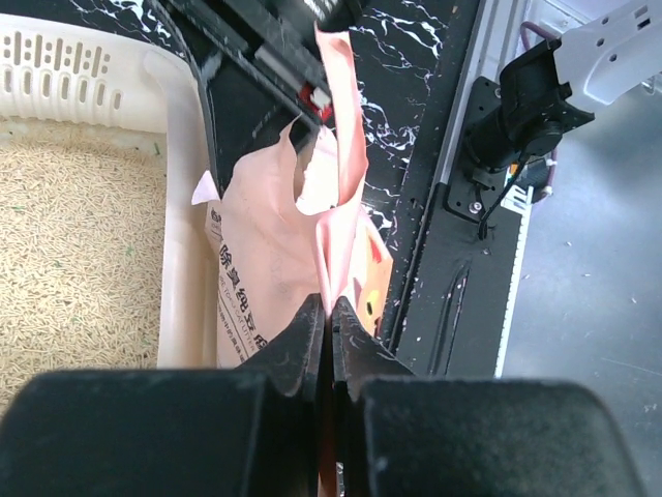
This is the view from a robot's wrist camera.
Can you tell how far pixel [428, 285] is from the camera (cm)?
Somewhere near 44.7 cm.
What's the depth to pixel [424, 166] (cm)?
It's about 49.6 cm away.
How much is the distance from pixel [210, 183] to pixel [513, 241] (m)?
I get 0.390 m.
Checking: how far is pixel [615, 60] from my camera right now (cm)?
It's about 32.3 cm away.
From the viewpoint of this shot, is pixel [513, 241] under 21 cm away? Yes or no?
No
